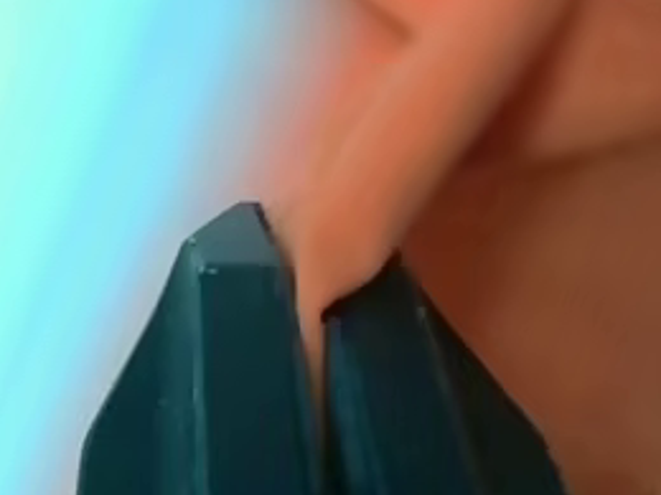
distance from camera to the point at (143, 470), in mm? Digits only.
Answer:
64
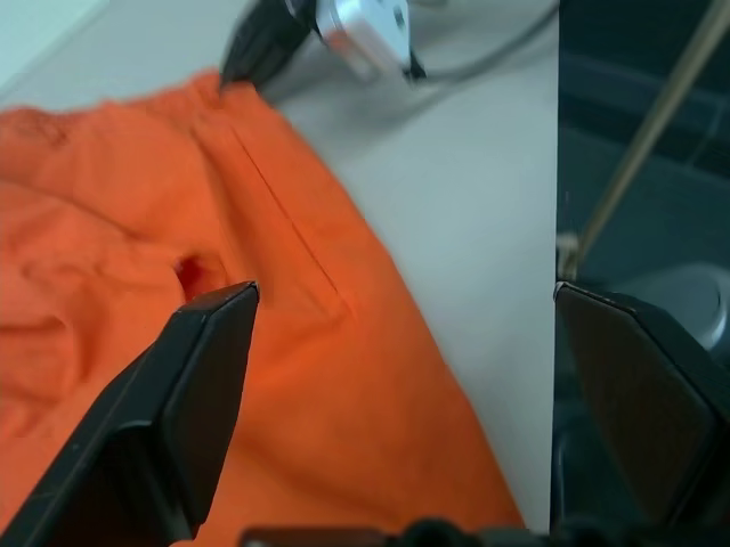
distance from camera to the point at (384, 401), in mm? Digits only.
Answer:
195
